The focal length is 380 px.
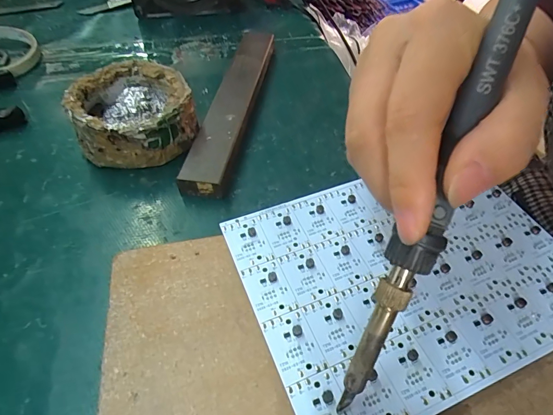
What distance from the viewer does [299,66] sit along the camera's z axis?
368 mm

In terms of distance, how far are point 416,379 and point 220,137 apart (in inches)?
7.73

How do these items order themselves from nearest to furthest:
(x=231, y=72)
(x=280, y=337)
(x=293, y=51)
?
(x=280, y=337), (x=231, y=72), (x=293, y=51)

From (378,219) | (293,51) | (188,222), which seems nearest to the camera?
(378,219)

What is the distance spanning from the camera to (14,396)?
0.174m

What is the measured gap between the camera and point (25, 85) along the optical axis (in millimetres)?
337

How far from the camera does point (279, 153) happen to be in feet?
0.940

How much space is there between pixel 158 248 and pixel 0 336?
8.5 centimetres

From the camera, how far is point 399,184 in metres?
0.126

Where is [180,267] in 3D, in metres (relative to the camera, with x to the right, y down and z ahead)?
(-0.052, 0.033, 0.208)

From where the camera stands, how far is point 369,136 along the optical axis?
13.8 cm

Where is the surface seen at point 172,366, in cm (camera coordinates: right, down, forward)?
(-4.8, 7.3, 17.4)

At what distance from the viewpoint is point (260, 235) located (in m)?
0.208

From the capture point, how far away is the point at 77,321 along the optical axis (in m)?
0.197

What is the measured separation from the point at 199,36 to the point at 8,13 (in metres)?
0.224

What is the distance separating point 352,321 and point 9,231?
0.211 meters

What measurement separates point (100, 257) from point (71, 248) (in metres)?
0.020

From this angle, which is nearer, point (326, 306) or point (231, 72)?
point (326, 306)

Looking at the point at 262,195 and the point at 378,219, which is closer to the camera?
the point at 378,219

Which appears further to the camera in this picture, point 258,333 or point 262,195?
point 262,195

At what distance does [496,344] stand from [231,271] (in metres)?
0.133

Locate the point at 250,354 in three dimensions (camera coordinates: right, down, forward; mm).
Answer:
(-12, 69, 177)

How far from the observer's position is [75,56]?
1.239 ft
